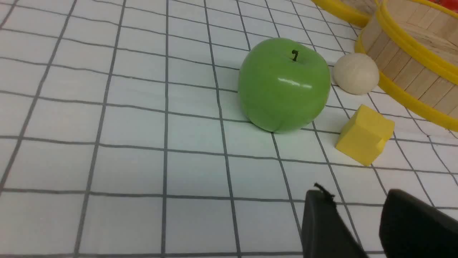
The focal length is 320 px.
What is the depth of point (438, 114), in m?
0.375
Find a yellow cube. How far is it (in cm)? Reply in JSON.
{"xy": [366, 133], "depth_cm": 28.2}
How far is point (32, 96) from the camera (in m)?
0.240
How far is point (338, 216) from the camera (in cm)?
9.7
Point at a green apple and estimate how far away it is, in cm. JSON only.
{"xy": [283, 76], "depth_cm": 24.7}
